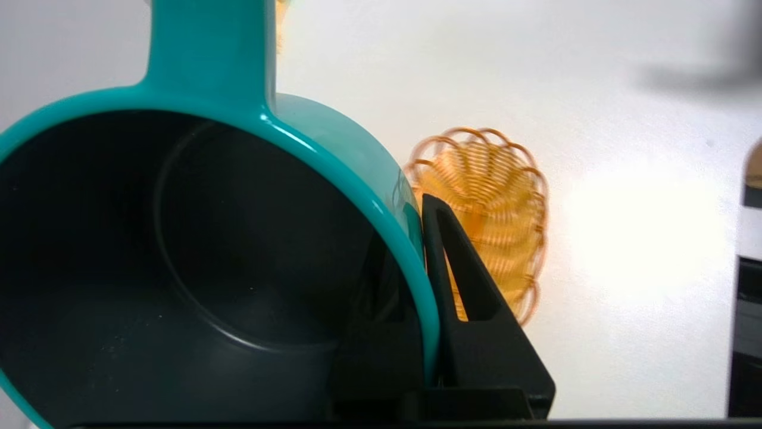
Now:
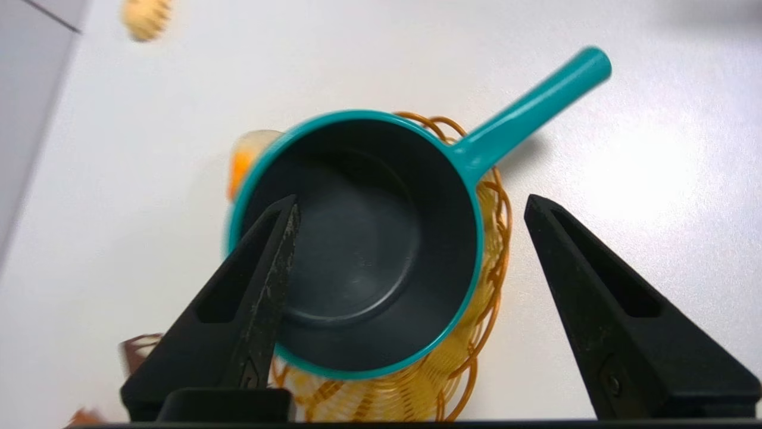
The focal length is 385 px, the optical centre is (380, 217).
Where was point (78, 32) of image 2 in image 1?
hidden
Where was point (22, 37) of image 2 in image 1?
hidden
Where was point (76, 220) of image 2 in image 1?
hidden
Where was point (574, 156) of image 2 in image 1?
[576, 168]
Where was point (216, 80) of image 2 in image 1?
[314, 99]
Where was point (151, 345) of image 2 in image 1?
hidden
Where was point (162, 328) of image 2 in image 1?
hidden
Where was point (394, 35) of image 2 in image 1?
[452, 78]
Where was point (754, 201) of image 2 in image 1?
[698, 205]
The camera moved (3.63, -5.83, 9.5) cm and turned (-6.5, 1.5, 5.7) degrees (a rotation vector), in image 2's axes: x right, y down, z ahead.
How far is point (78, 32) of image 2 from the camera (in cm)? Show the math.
Match in image 1: hidden, so can't triangulate
Estimated depth ~ 37.7 cm
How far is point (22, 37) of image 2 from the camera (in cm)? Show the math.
Match in image 1: hidden, so can't triangulate
Estimated depth ~ 33.6 cm
